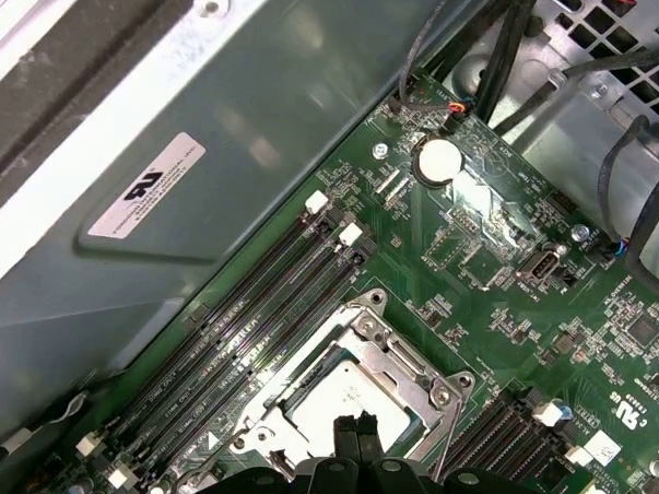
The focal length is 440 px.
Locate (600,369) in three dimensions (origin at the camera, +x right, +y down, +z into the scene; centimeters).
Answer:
(12.5, 5.7, 20.0)

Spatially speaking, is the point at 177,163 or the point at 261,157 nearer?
the point at 177,163

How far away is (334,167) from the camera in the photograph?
0.208 meters

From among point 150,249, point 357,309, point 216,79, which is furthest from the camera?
point 357,309

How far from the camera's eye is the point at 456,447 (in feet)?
0.645

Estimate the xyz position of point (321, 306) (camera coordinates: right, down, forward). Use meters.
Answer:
(-0.004, 0.028, 0.203)

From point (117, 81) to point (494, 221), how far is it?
0.181m

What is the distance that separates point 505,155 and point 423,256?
0.062 metres

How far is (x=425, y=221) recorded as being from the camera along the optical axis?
0.673 feet

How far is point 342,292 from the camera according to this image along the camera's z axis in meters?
0.204

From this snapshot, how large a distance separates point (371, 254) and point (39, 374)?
128 mm

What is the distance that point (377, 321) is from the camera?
19.8 centimetres

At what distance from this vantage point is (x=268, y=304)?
7.97 inches

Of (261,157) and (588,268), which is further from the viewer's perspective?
(588,268)

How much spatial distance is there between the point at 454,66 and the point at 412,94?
36mm

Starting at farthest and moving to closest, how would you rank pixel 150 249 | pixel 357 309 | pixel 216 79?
pixel 357 309
pixel 150 249
pixel 216 79

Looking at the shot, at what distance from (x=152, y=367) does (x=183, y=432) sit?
0.034 m

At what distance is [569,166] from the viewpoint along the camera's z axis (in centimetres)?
21.9

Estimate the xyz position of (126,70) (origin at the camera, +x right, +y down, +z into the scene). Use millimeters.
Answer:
(-28, -24, 58)

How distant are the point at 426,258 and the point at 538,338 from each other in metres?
0.063

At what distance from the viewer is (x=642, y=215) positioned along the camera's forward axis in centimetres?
16.4

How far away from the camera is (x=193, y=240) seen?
5.95 inches

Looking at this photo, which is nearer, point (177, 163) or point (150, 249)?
point (177, 163)
